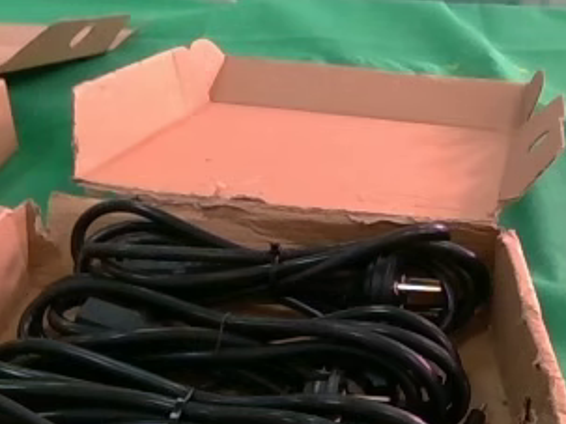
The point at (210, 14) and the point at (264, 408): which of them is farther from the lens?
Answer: I think the point at (210, 14).
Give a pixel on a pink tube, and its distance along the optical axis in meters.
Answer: No pink tube in view, so I can't say.
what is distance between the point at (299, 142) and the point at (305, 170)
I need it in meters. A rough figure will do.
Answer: Straight line: 0.04 m.
